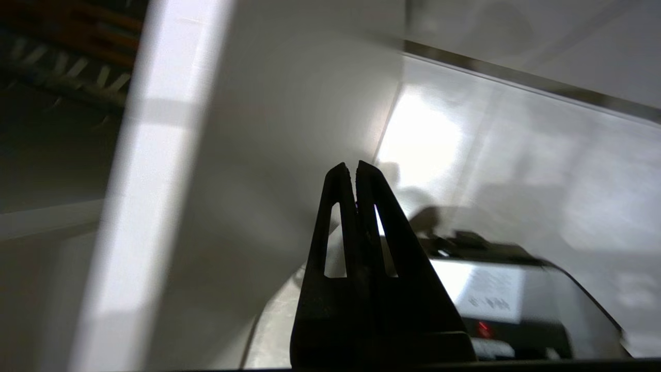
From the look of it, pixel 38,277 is 25 cm from the camera.
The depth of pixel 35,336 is 26 cm.
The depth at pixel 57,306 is 27 cm.
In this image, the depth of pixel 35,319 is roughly 26 cm.
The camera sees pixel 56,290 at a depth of 27 cm.
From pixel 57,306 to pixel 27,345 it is 3 cm.
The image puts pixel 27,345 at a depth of 26 cm.
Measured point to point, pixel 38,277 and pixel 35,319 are 3 cm apart.
